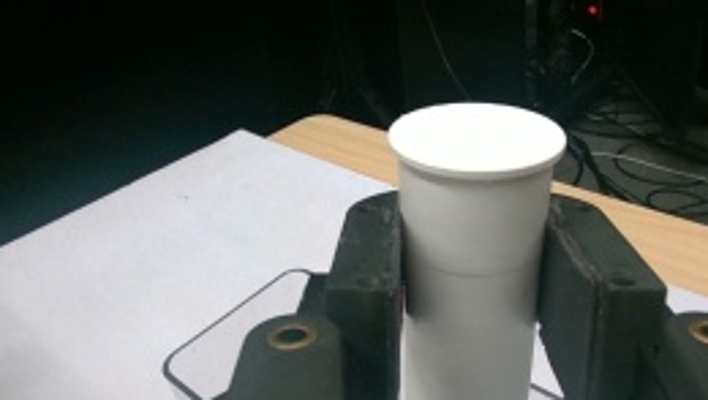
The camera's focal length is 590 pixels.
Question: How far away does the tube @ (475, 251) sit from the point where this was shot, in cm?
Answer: About 8.5 centimetres.

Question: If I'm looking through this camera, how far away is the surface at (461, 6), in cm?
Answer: About 149.4 centimetres.

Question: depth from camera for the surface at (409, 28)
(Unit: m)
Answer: About 1.545 metres.

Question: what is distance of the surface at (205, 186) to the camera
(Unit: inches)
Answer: About 20.2 inches.

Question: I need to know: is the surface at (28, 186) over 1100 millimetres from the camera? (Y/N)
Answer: N.

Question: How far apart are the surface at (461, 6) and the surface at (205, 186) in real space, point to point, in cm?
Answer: About 116.4 centimetres.

